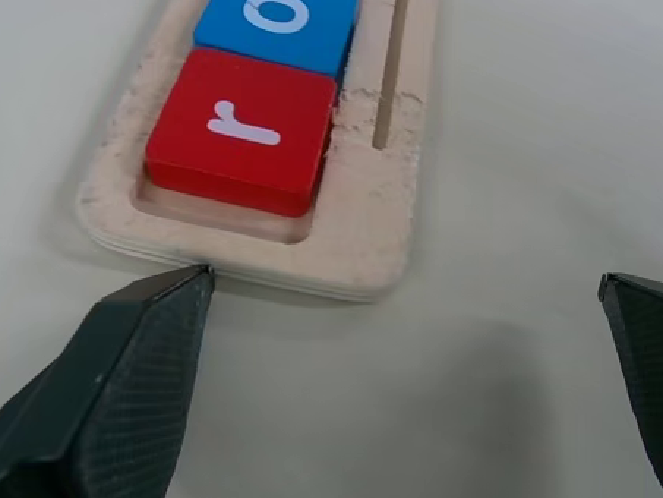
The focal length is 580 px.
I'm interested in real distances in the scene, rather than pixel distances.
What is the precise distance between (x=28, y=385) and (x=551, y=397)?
0.084 meters

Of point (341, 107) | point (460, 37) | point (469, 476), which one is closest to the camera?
point (469, 476)

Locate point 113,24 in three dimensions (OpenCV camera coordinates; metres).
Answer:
(-0.051, -0.053, 0.137)

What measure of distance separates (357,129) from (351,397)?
5.4cm

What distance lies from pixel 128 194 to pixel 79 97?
3.4cm

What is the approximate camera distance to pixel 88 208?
0.341 ft

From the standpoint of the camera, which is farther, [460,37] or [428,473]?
[460,37]

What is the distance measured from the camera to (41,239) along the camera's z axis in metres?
0.108

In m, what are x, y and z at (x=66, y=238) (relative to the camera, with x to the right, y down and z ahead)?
(-0.049, -0.002, 0.109)

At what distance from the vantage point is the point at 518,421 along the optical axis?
0.100 m

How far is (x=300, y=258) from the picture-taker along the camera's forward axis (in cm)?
10.3

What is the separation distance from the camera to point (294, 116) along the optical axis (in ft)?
0.367

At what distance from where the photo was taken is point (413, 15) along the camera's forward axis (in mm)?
140

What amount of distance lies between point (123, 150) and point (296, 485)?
0.068 m

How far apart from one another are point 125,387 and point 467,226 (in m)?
0.077

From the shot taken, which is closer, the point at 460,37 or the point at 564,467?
the point at 564,467

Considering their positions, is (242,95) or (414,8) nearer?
(242,95)

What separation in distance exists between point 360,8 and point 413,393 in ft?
0.300

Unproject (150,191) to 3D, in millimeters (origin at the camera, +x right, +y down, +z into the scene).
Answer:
(-34, -11, 109)

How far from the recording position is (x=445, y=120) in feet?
0.439

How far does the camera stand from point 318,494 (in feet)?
0.300

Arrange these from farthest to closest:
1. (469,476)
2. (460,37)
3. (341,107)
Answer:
(460,37) → (341,107) → (469,476)

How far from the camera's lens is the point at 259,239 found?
0.352 ft
